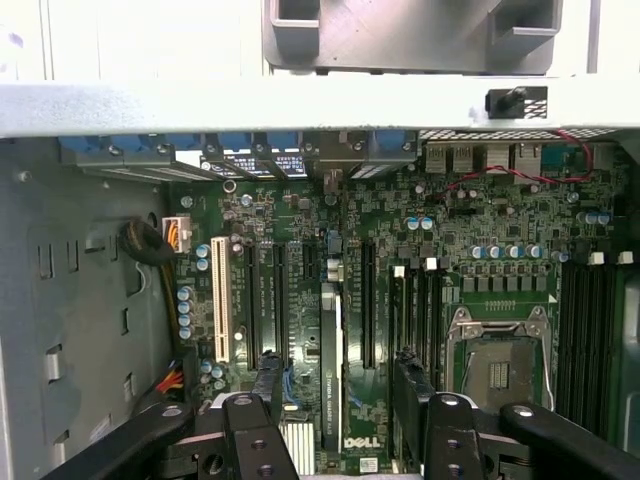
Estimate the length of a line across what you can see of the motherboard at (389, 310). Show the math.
Real span ≈ 28.0 cm
Edges: (180, 325), (575, 297)
Span in the image = √((575 − 180)² + (325 − 297)²) = 396 px
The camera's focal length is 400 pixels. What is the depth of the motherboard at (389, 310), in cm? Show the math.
Depth = focal length × real span ÷ span in the image = 400 × 28.0 ÷ 396 = 28.3 cm
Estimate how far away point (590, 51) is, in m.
0.285
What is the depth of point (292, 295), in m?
0.279
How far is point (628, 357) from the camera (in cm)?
28.1
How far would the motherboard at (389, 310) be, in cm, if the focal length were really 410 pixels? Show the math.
Depth = focal length × real span ÷ span in the image = 410 × 28.0 ÷ 396 = 29.0 cm
